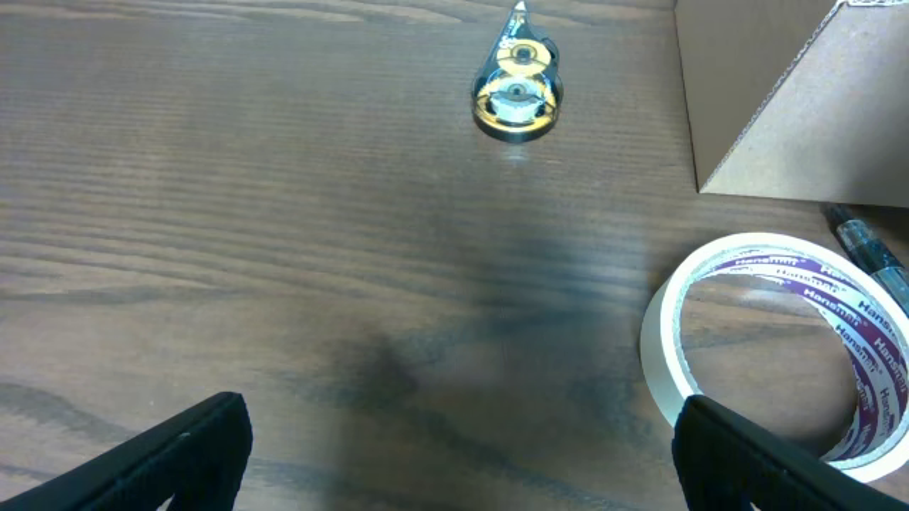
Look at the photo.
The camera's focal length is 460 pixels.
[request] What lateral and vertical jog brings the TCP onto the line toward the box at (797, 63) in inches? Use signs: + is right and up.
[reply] (+4.4, +2.5)
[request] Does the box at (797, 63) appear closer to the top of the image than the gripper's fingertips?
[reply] yes
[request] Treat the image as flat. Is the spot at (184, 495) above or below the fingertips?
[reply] below
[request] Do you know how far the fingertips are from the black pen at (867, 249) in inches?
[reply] 8.1
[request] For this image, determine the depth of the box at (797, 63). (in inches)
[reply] 5.9
